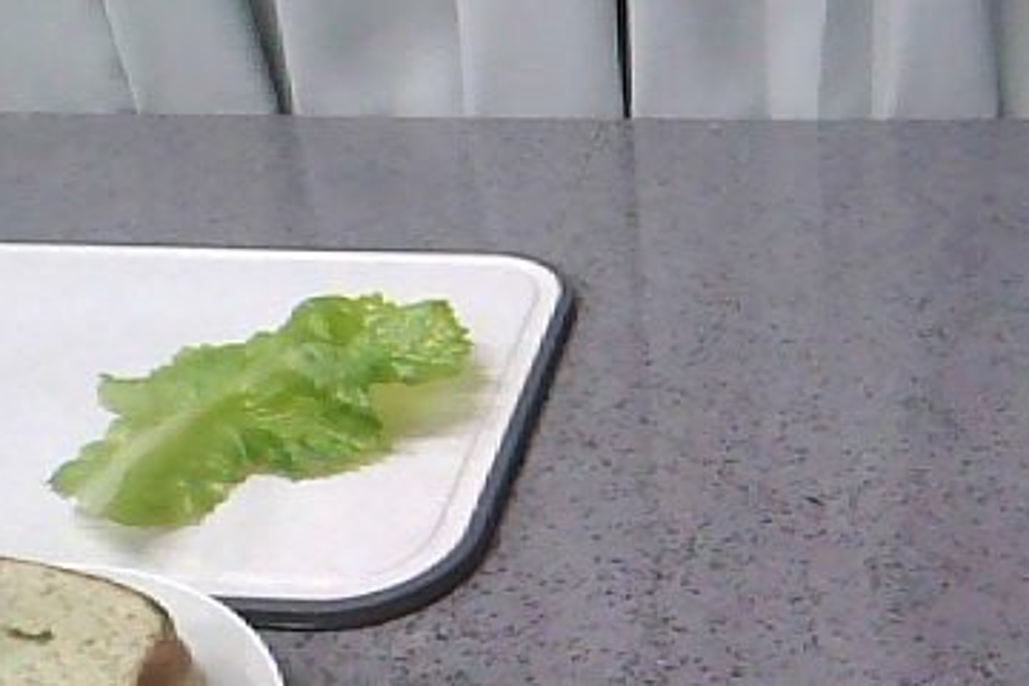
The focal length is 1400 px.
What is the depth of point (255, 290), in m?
0.603
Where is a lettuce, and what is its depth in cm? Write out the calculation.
Position in the image: (275, 401)
Edges: (56, 489), (467, 331)
Size in pixels = √((467 − 56)² + (489 − 331)²) = 440 px
True size ≈ 15.1 cm
Depth = focal length × true size / size in pixels = 1400 × 15.1 / 440 = 48.0 cm
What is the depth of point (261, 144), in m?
0.761
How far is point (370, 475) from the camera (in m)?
0.484
